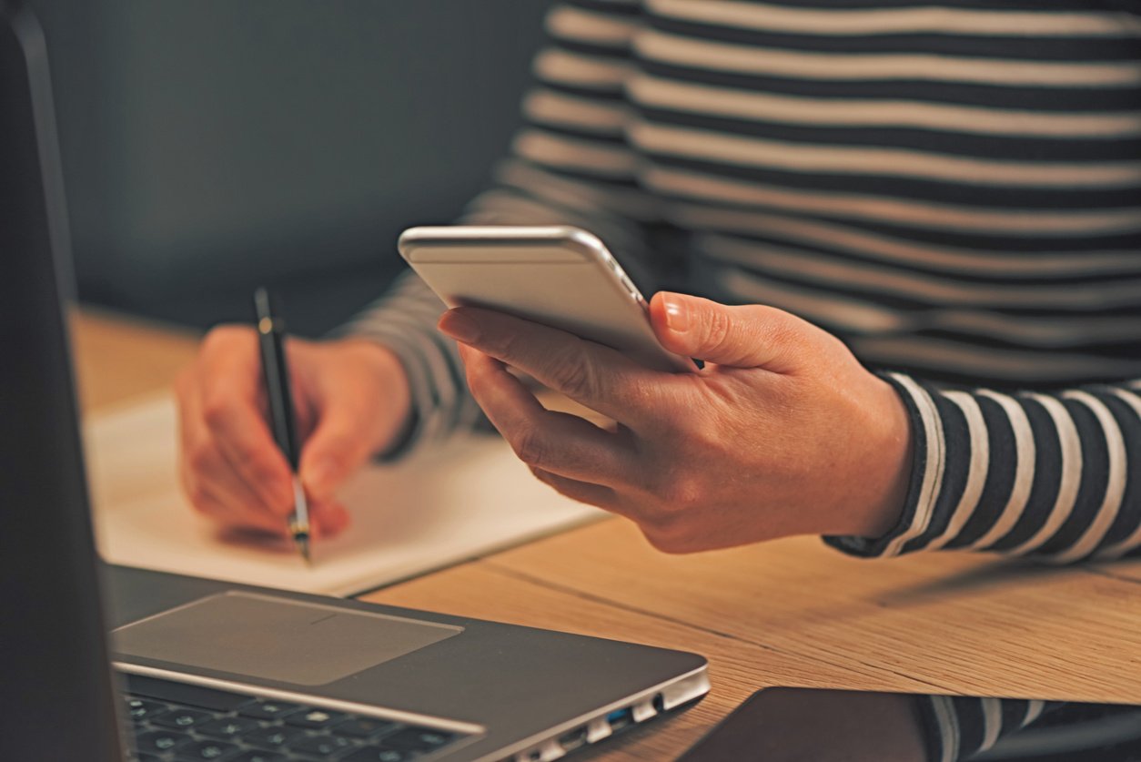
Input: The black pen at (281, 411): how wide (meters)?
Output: 0.01 m
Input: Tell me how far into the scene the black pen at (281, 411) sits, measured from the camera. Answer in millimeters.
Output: 937 mm
